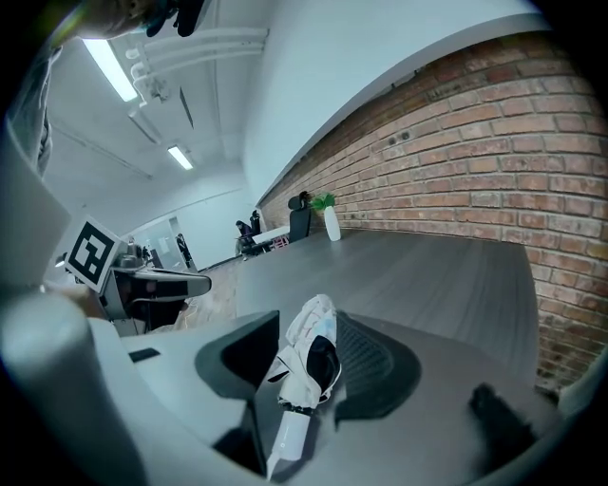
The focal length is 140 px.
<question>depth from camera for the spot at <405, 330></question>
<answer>206 millimetres.</answer>
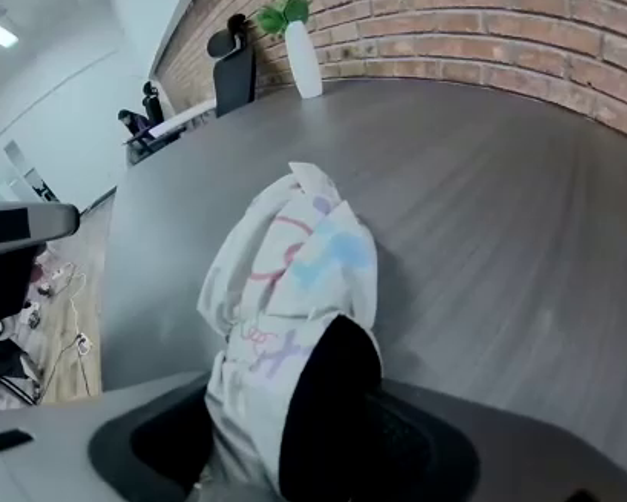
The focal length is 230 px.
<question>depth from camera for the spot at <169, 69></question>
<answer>2012 millimetres.</answer>
